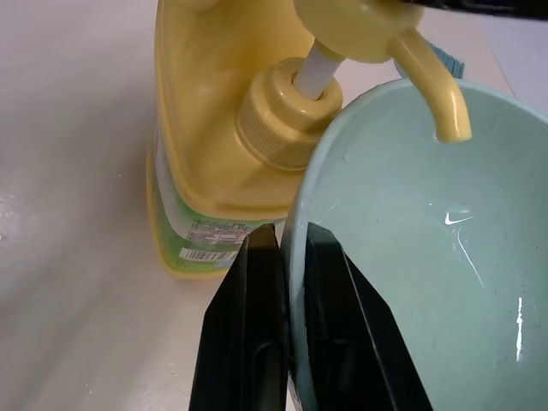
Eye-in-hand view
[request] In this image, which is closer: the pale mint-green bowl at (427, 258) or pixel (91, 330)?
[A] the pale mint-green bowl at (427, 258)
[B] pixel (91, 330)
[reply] [A] the pale mint-green bowl at (427, 258)
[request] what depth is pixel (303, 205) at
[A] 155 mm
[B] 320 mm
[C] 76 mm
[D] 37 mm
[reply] [C] 76 mm
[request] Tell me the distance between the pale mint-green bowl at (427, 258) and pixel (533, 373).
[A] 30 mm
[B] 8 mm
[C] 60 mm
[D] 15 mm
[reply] [C] 60 mm
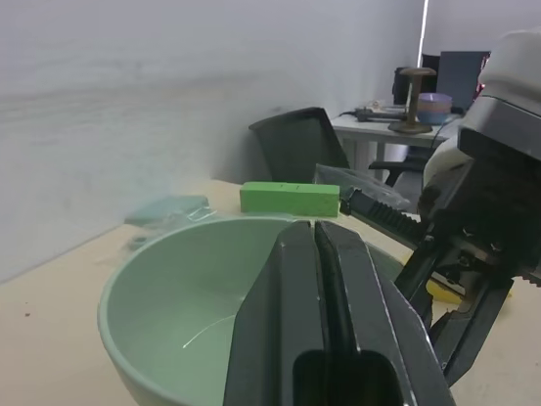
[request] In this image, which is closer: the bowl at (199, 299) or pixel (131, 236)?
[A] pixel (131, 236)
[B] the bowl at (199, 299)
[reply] [B] the bowl at (199, 299)
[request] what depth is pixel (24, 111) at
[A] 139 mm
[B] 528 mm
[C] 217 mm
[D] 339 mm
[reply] [B] 528 mm
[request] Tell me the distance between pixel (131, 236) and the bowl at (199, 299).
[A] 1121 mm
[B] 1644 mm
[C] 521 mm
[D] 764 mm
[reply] [C] 521 mm
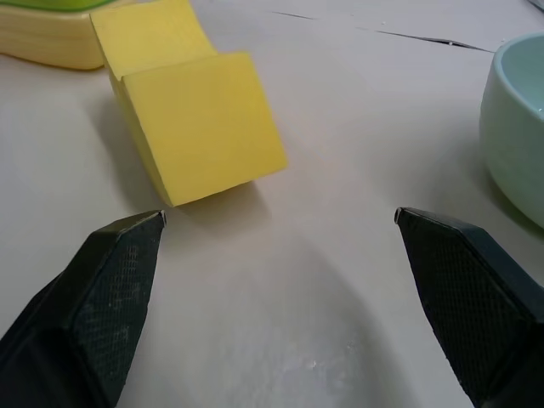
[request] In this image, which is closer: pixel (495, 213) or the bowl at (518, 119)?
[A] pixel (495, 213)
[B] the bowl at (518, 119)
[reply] [B] the bowl at (518, 119)
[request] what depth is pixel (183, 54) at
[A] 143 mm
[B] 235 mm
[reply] [A] 143 mm
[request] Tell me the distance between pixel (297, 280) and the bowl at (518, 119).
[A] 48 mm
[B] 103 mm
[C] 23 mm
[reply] [B] 103 mm
